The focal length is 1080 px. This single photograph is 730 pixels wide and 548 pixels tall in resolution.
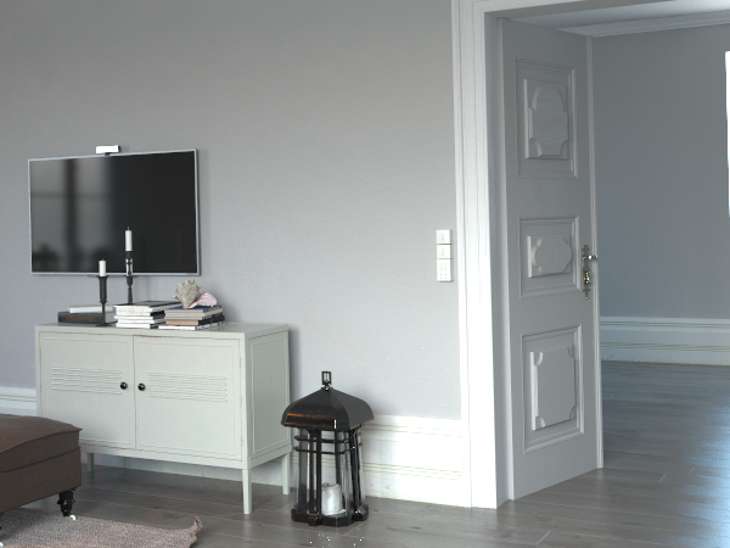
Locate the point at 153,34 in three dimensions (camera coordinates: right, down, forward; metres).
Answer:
(-1.04, -1.18, 5.22)

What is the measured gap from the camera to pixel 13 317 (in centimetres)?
570

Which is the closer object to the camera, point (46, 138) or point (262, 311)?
point (262, 311)

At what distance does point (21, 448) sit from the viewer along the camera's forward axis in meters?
4.08

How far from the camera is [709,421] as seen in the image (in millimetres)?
6423

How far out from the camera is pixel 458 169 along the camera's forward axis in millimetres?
4560

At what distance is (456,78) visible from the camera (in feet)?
14.9

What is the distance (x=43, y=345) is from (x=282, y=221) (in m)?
1.26

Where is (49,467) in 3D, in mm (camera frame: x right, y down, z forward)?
(-1250, 764, 4234)

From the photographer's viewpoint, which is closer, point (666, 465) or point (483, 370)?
point (483, 370)

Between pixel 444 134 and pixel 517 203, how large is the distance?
1.48ft

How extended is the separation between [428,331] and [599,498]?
101 cm

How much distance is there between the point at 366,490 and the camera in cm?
483

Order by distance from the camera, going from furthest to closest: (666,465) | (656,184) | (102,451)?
(656,184), (666,465), (102,451)

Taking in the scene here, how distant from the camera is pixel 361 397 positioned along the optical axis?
486 cm

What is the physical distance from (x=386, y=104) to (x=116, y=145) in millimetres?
1492

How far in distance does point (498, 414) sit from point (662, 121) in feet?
16.0

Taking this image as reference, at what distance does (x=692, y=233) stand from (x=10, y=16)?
220 inches

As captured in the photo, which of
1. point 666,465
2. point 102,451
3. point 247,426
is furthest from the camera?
point 666,465

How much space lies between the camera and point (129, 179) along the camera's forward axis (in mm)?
5282

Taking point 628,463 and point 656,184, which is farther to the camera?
point 656,184

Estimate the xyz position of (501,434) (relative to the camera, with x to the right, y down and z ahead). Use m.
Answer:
(0.58, 0.68, 4.68)

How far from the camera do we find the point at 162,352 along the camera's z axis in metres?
4.67
